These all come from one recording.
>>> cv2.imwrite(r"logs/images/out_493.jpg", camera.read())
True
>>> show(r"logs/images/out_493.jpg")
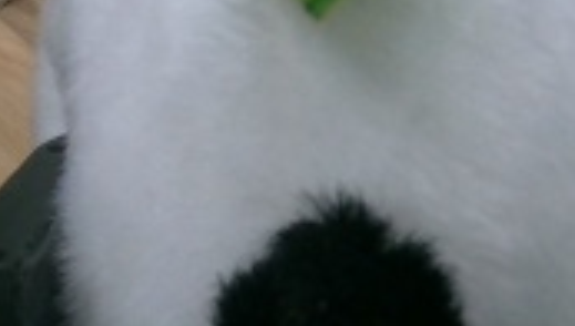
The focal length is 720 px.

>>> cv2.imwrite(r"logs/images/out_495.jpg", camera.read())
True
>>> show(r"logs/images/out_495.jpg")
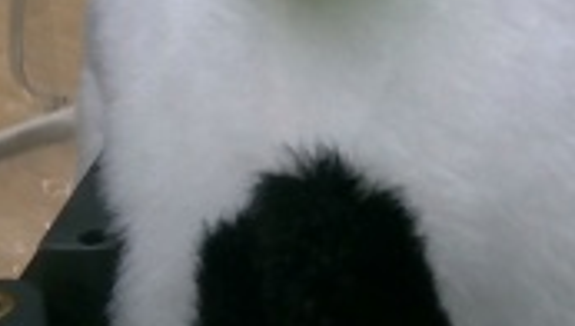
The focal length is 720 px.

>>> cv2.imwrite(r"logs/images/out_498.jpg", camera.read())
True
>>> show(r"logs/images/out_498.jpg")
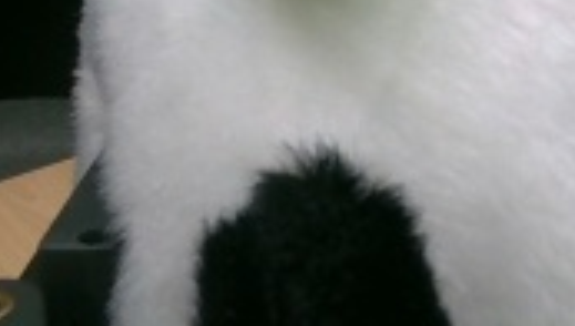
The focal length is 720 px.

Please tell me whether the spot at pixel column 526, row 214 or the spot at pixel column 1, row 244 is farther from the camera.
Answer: The farther one is the spot at pixel column 1, row 244.
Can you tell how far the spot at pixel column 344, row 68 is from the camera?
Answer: 6.7 centimeters.
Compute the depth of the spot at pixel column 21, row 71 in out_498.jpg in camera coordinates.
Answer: I'd say 210.4 centimeters.
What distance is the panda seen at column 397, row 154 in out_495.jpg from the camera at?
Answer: The camera is 6.5 centimeters from the panda seen at column 397, row 154 in out_495.jpg.
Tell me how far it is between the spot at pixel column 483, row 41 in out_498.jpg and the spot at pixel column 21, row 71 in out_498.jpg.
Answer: Roughly 220.3 centimeters in a straight line.
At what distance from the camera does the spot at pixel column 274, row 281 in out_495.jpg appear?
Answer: 6.1 centimeters from the camera.
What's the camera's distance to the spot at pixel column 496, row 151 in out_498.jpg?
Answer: Its depth is about 6.3 centimeters.
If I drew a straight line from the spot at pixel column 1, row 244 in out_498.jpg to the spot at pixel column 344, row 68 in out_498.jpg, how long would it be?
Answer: Best guess: 62.2 centimeters.
